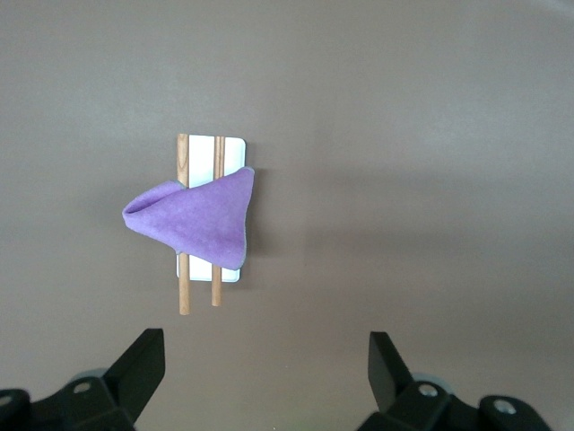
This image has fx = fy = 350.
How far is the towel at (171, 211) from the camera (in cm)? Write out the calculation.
Actual size ≈ 15.8 cm
Opposite edges: (125, 206), (245, 219)
Size in pixels = √((245 − 125)² + (219 − 206)²) = 121 px
Depth = focal length × actual size ÷ size in pixels = 350 × 15.8 ÷ 121 = 45.7 cm
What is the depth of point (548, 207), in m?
0.600
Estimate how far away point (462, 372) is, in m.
0.657
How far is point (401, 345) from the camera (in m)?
0.640
